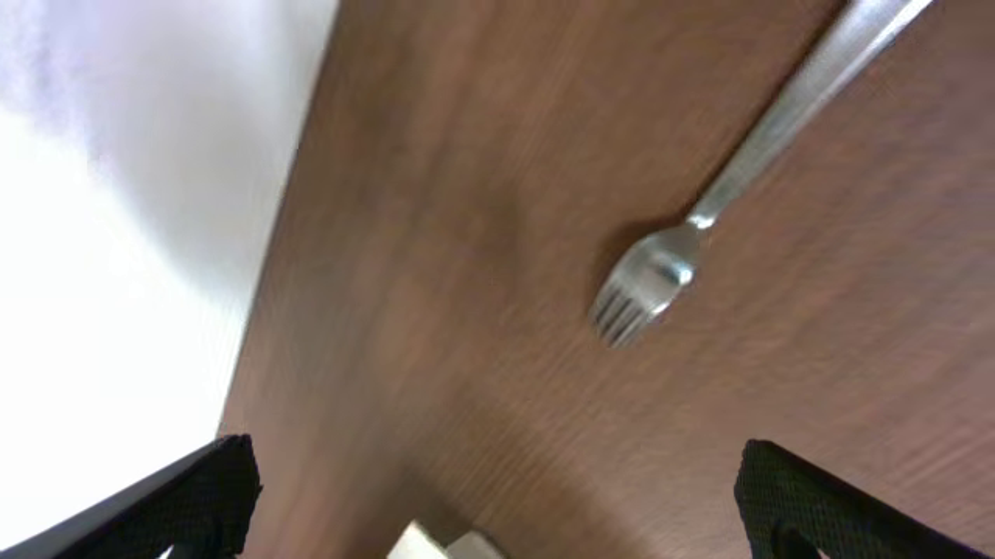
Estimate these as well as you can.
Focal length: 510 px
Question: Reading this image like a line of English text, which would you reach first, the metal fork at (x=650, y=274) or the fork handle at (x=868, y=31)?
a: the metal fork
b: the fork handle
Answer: a

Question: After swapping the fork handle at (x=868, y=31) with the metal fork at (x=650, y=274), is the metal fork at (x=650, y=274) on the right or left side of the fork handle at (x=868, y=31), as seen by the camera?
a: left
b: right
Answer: b

